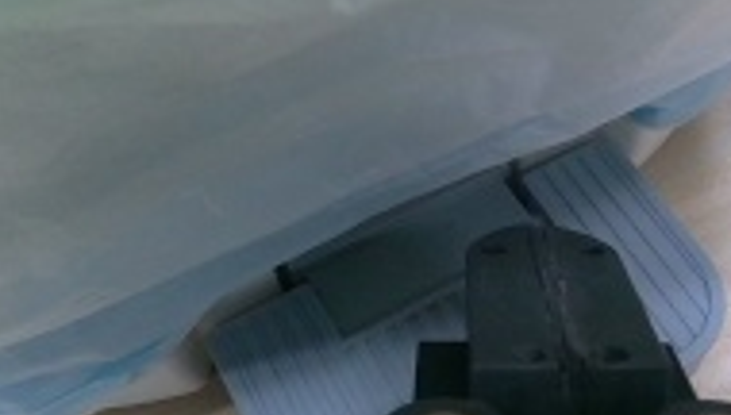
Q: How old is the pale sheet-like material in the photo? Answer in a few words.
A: The photo can't tell that.
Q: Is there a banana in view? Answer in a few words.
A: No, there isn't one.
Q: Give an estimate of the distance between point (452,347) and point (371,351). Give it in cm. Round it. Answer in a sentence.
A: The vector from point (452,347) to point (371,351) has a length of 2 cm.
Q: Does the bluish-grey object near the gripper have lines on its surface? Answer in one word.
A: Yes
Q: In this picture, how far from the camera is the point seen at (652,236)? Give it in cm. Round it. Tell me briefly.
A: The point seen at (652,236) sits 11 cm from the camera.
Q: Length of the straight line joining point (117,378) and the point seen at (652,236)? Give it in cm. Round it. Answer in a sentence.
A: As the crow flies, point (117,378) to the point seen at (652,236) is 7 cm.
